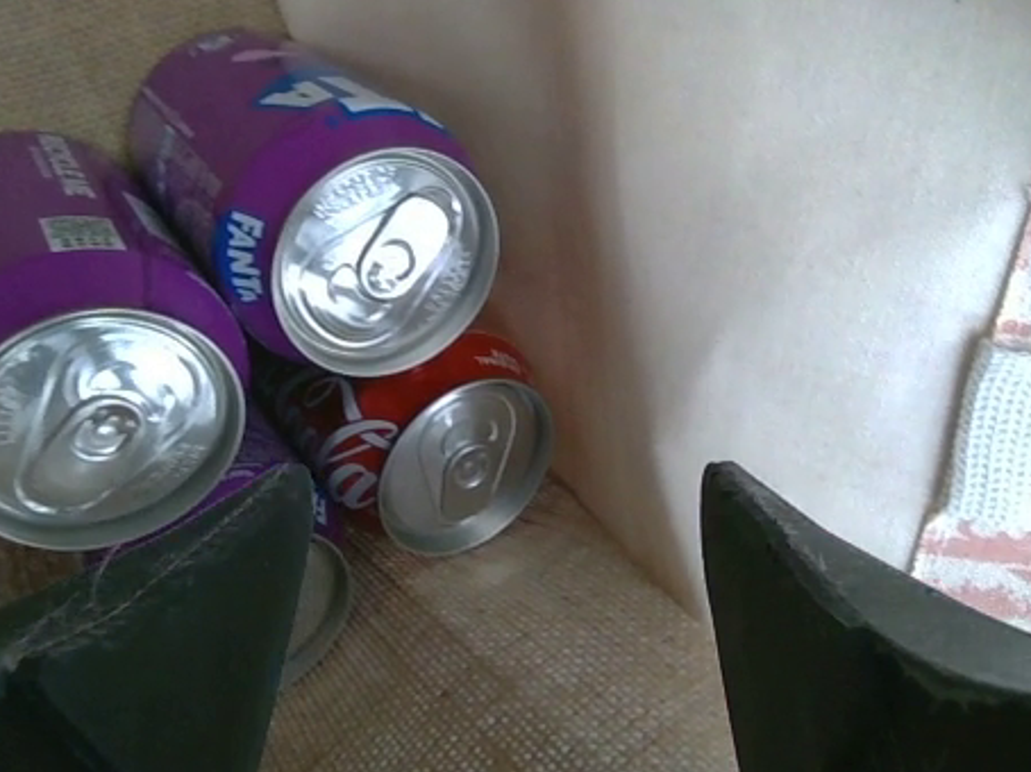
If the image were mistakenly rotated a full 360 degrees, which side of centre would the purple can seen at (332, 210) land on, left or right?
left
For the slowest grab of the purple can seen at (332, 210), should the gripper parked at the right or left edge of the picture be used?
right
